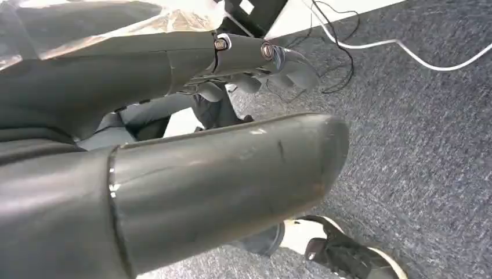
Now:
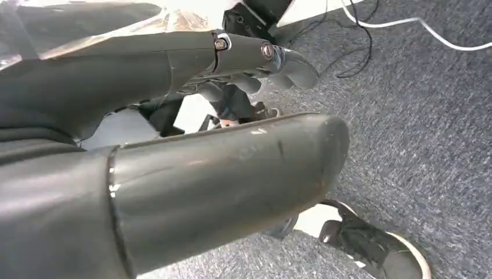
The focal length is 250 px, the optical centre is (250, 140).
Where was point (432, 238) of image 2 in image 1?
[412, 253]
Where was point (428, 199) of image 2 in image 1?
[408, 214]
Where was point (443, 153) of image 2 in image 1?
[421, 170]
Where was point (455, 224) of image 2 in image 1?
[433, 240]
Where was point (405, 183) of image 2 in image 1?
[387, 199]
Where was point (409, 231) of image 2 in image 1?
[391, 246]
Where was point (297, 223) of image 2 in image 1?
[283, 241]
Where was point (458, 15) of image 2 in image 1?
[432, 37]
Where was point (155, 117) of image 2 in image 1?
[142, 135]
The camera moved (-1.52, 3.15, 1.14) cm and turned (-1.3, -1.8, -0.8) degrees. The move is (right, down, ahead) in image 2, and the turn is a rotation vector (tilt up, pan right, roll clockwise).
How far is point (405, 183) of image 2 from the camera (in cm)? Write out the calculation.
Match in image 1: (387, 199)
Lens distortion: small
Corrected for the turn = (387, 199) rotated by (1.3, 1.8, 0.8) degrees = (396, 196)
Disparity in y = 196 - 183 = 13 px
Pixels from centre = 196 - 140 = 56 px
Depth = (focal length * move down - pixels from centre * move ahead) / disparity = (250 * 3.15 - 56 * 1.14) / 13 = (787.5 - 63.84) / 13 = 723.66 / 13 = 55.7 cm
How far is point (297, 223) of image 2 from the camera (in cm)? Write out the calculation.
Match in image 1: (283, 241)
Lens distortion: small
Corrected for the turn = (283, 241) rotated by (1.3, 1.8, 0.8) degrees = (289, 235)
Disparity in y = 235 - 223 = 12 px
Pixels from centre = 235 - 140 = 95 px
Depth = (focal length * move down - pixels from centre * move ahead) / disparity = (250 * 3.15 - 95 * 1.14) / 12 = (787.5 - 108.3) / 12 = 679.2 / 12 = 56.6 cm
